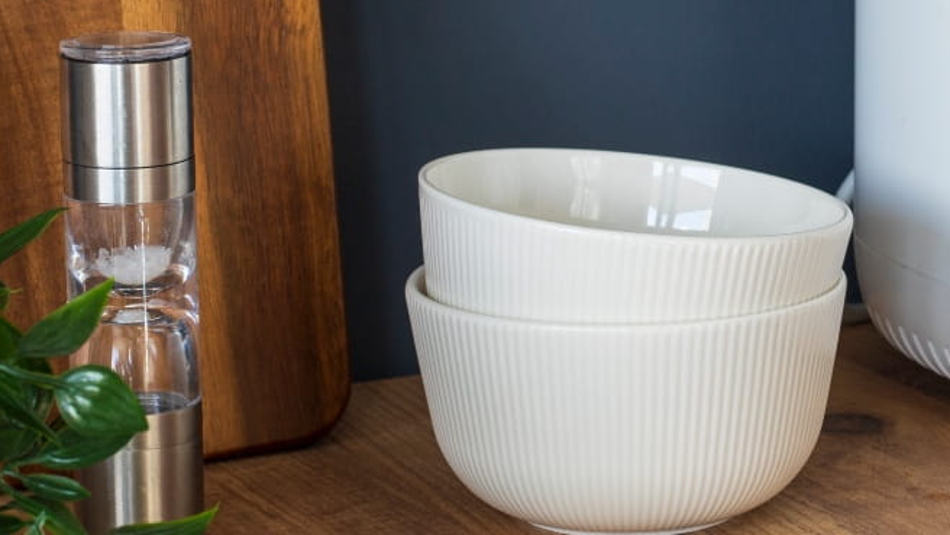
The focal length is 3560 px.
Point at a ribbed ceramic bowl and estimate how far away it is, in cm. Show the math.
Pixel: (621, 235)
Opposite edges: (426, 229), (847, 245)
Apparent size = √((847 − 426)² + (245 − 229)²) = 421 px
Actual size ≈ 13.1 cm
Depth = focal length × actual size ÷ apparent size = 3560 × 13.1 ÷ 421 = 110.8 cm
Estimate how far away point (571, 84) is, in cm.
131.9
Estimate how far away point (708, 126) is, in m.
1.35
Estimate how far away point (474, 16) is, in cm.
129.3
